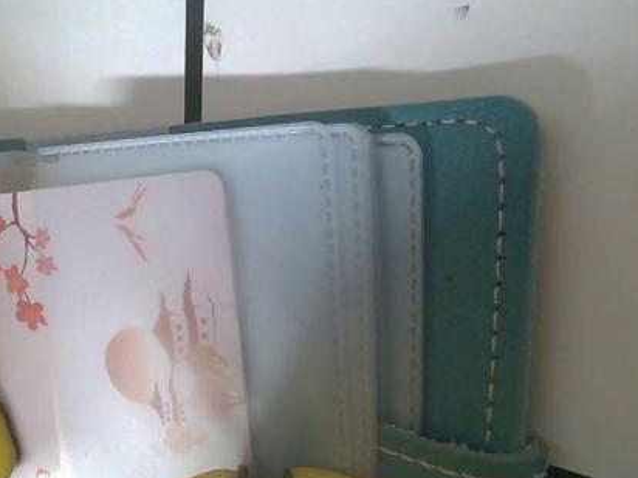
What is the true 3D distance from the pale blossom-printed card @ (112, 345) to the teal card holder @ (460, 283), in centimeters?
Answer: Around 5.4 centimeters.
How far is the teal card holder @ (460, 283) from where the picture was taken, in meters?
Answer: 0.075 meters, roughly.
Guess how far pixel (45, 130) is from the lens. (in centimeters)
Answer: Depth: 12.4 centimeters.
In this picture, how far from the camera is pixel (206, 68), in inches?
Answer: Looks like 4.0 inches.
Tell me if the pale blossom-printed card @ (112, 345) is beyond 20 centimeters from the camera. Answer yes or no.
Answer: No.
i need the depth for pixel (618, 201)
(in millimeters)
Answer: Roughly 72 millimeters.
